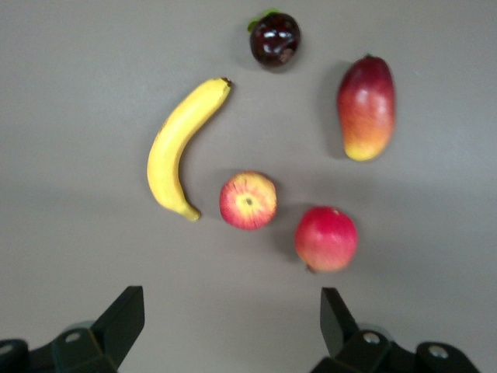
Point to the banana, then give the depth in cm. -> (x=180, y=148), 38.4 cm
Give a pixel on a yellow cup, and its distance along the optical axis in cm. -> I can't see the yellow cup here.
Hey, is the hand aimed at the fruits at (x=248, y=202) to within about 2 cm? -> no
